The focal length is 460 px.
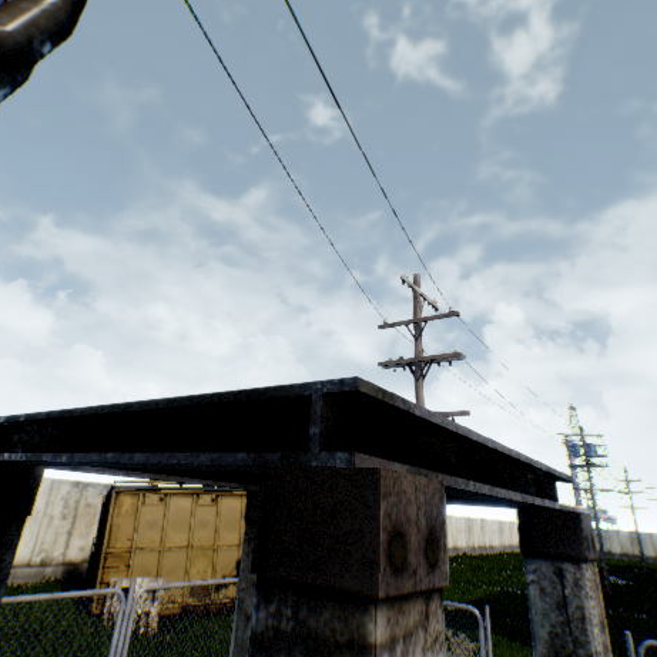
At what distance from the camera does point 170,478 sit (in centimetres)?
306

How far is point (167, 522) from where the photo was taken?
1514 cm

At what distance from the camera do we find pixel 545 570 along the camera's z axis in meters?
2.61

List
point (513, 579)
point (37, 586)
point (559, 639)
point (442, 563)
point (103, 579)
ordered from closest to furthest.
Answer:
point (442, 563) < point (559, 639) < point (103, 579) < point (37, 586) < point (513, 579)

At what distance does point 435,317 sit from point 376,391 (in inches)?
449

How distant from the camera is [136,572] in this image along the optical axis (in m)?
14.3

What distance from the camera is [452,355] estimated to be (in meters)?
11.6

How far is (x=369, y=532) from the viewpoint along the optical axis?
0.93 metres

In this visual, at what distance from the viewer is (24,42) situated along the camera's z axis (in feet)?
2.57

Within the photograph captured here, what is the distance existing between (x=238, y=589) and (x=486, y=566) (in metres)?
40.1

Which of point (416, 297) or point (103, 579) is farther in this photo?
point (103, 579)

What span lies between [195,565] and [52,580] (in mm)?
5825

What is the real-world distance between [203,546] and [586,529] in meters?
15.1

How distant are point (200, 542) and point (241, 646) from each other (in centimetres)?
1323

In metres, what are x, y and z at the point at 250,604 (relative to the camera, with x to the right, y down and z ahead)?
(-0.60, 2.03, 3.60)

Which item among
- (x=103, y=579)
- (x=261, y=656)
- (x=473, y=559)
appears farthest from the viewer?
(x=473, y=559)

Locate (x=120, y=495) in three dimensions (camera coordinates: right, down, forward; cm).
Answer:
(-660, 515, 1472)

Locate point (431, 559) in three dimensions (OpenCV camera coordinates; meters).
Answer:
(0.23, 0.51, 1.08)

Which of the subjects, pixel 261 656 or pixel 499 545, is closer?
pixel 261 656

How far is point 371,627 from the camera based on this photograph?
0.89m

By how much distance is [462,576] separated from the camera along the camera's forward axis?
29496mm

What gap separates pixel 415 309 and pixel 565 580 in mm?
10363

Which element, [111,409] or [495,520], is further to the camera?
[495,520]
